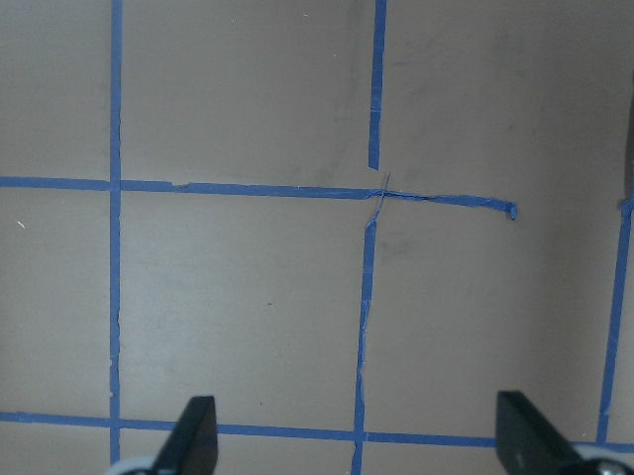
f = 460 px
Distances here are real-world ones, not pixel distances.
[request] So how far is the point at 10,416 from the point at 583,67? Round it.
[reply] 66 cm.
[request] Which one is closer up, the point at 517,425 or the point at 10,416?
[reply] The point at 517,425.
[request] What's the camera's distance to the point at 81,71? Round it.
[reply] 43 cm.
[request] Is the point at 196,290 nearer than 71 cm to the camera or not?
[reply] Yes.
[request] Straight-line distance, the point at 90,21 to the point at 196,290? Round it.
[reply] 27 cm.
